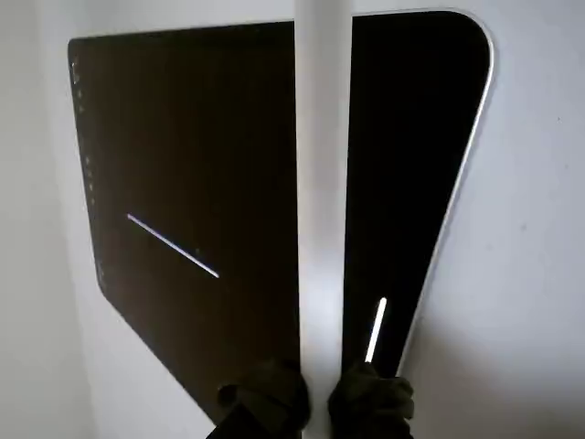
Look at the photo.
Q1. How far away from the viewer does the spot at (252, 310) sit in inches?
A1. 5.4

Q2. Report the depth value at the spot at (514, 331). Report lengths in inches.
A2. 2.8

Q3. Is the spot at (156, 207) less than 15 inches out from the lens? Answer yes or no.
A3. Yes

Q4. Measured from the camera, is the spot at (475, 320) farther than the spot at (196, 51)? Answer yes or no.
A4. No

Q5. Could you estimate how far the spot at (186, 116) is from the camera in inches?
A5. 5.5

Q6. Please compute the straight-line distance between the spot at (194, 322) and the spot at (196, 51). Report lengths in inches.
A6. 5.2

